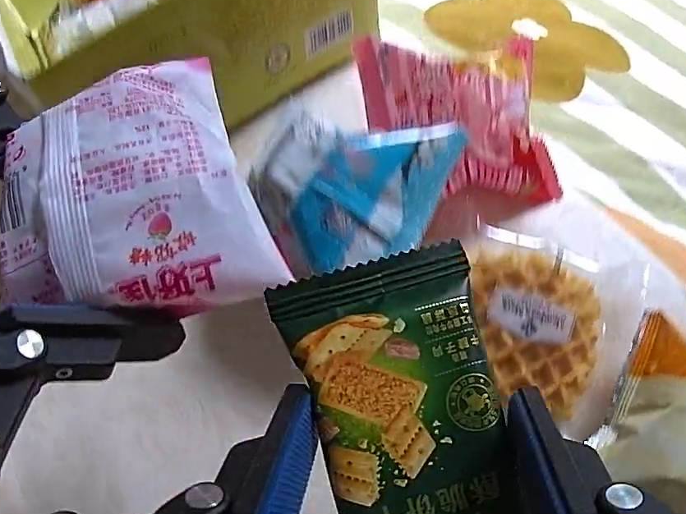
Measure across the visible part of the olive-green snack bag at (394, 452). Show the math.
Actual span ≈ 4.1 cm
Edge pixels: (329, 472), (504, 420)
Span in pixels = √((504 − 329)² + (472 − 420)²) = 183 px
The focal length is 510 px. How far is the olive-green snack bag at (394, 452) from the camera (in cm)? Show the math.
Depth = focal length × actual span / span in pixels = 510 × 4.1 / 183 = 11.4 cm
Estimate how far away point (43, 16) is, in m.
0.356
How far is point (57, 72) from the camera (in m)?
0.192
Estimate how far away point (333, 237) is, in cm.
21.5
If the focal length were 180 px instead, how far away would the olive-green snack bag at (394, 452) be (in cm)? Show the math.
Depth = focal length × actual span / span in pixels = 180 × 4.1 / 183 = 4.0 cm
